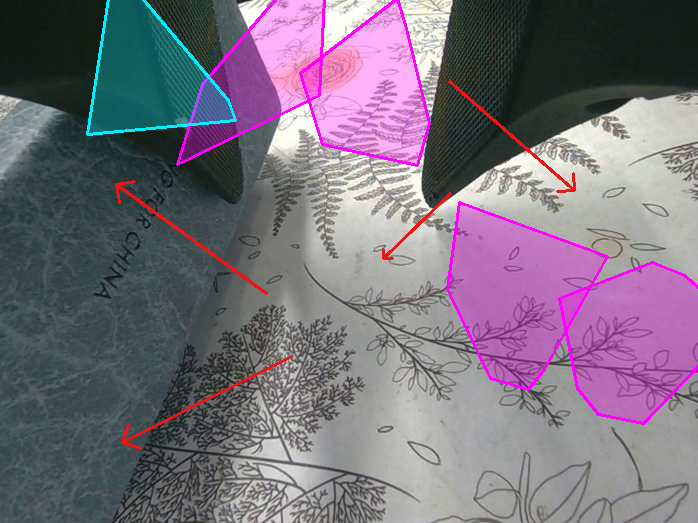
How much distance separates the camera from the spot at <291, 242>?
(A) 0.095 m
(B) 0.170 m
(B)

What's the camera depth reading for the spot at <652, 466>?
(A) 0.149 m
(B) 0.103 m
(B)

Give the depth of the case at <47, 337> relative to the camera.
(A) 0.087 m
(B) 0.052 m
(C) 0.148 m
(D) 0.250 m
(A)

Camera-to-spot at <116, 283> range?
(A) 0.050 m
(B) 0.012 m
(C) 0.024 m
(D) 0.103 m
(D)

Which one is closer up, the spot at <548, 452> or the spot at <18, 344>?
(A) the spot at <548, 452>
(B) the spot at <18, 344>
(B)

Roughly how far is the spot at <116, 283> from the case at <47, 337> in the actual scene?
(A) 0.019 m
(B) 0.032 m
(A)

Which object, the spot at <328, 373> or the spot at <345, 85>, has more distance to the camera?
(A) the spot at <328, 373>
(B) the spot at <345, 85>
(B)

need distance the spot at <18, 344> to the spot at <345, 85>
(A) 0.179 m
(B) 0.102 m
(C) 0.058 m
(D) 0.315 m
(A)

